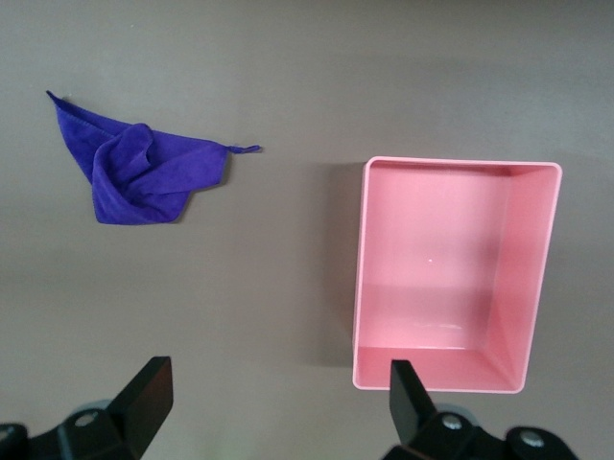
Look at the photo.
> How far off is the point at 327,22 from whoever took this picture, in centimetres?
Its depth is about 50.9 cm.
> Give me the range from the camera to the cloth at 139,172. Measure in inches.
That's 21.3 in.
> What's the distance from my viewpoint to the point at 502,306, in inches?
About 22.3 in from the camera.
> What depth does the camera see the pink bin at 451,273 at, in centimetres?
Looks like 58.3 cm.
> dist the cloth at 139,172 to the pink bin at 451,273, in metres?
The distance is about 0.497 m.
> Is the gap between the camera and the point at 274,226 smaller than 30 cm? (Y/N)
N
